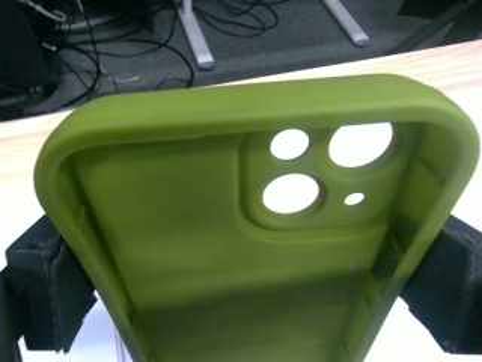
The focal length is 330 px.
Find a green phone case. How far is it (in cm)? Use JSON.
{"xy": [223, 249], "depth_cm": 7.9}
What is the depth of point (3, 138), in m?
0.355
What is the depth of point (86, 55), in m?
1.422
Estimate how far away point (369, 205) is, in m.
0.074
